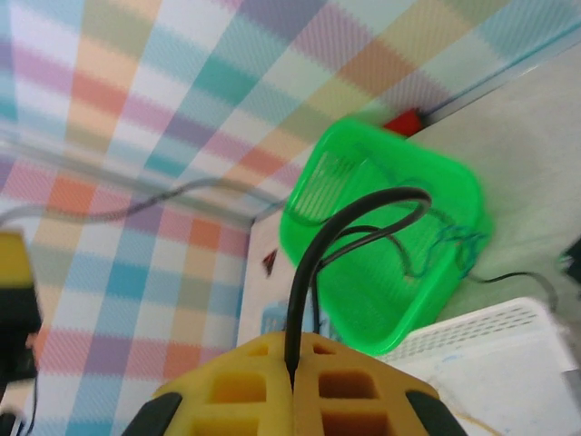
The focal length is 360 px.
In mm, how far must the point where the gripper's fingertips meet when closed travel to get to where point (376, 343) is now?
376

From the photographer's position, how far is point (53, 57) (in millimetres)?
580

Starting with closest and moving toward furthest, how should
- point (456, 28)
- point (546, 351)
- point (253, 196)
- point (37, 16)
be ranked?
point (546, 351) → point (456, 28) → point (37, 16) → point (253, 196)

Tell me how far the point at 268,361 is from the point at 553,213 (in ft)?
1.45

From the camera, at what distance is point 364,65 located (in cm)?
54.1

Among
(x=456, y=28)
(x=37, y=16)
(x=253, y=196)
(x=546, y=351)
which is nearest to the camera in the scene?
(x=546, y=351)

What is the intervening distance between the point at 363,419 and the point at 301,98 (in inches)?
24.07

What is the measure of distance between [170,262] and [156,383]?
0.981 feet

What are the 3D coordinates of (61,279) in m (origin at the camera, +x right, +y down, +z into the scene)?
(-0.512, 0.137, 0.806)

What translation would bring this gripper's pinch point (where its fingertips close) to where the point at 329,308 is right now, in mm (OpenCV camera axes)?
(61, 94, 426)

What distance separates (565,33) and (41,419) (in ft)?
3.62

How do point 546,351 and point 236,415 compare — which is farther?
point 546,351

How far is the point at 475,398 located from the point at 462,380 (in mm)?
23

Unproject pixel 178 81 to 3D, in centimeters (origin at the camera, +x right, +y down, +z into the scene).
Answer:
(-18.4, -23.5, 60.6)

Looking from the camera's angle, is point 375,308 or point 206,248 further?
point 206,248

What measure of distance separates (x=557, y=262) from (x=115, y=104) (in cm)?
73.3

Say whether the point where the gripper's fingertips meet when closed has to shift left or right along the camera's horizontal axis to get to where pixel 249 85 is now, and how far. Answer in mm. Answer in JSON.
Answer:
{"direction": "left", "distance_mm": 64}

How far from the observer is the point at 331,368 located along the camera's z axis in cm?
7.2

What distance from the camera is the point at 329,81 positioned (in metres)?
0.58

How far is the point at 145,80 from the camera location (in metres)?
0.61

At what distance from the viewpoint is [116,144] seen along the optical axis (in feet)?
2.63

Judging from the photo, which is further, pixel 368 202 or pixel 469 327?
pixel 469 327

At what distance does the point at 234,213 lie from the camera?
1084 mm

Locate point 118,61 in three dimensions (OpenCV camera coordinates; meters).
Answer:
(-0.272, -0.256, 0.574)

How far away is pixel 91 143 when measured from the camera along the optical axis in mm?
806

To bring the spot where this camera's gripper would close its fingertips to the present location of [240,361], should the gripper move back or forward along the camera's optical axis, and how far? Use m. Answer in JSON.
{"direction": "back", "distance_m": 0.018}

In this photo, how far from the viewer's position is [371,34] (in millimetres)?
492
